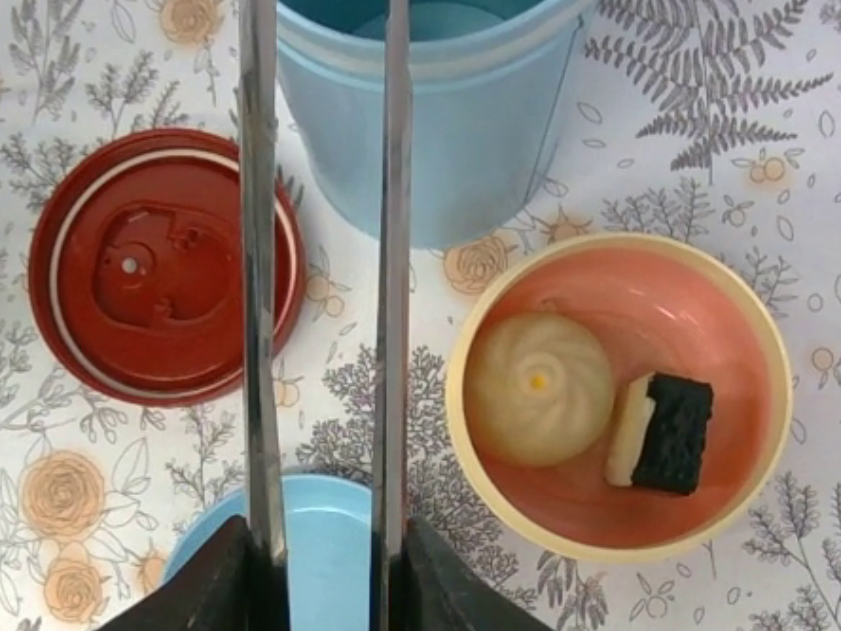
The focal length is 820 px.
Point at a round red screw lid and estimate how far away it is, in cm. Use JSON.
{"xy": [137, 234], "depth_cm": 35.6}
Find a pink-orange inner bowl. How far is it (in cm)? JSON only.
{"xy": [673, 328], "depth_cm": 31.6}
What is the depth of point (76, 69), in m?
0.37
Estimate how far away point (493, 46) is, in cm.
19.5
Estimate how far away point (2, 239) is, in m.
0.37
